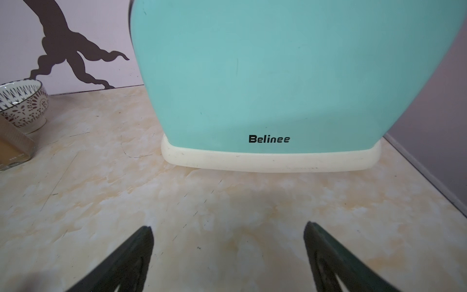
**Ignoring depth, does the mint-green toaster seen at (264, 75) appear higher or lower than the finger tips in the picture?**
higher

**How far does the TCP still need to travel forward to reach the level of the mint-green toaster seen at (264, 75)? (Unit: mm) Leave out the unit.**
80

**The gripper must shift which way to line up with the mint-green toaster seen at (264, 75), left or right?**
right

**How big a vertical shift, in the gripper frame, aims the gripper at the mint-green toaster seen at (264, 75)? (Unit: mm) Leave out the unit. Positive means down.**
-72

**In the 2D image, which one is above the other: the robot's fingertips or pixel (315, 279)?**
the robot's fingertips

